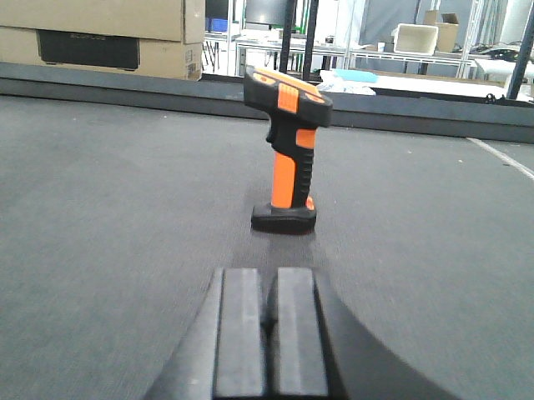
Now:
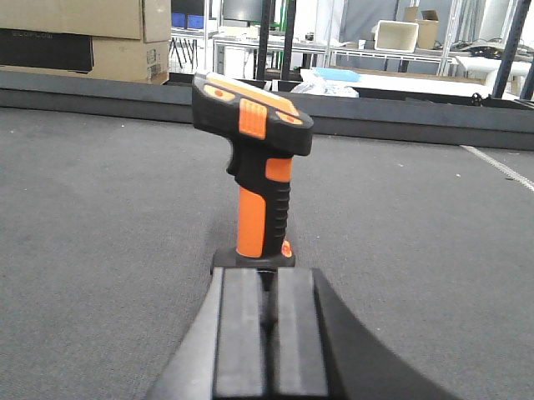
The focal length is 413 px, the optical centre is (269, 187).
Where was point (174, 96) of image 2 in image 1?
[209, 91]
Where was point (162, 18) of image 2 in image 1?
[198, 22]
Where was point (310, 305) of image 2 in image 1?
on the gripper
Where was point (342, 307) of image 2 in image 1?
on the gripper
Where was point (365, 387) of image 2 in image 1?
on the gripper
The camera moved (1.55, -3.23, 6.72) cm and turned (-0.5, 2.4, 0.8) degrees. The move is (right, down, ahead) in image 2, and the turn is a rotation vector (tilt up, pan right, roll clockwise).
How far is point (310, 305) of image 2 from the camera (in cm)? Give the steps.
In image 1: it moves with the camera, so can't triangulate
Depth ≈ 9.6 cm
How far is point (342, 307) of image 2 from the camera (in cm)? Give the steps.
In image 1: it moves with the camera, so can't triangulate
Depth ≈ 9.6 cm
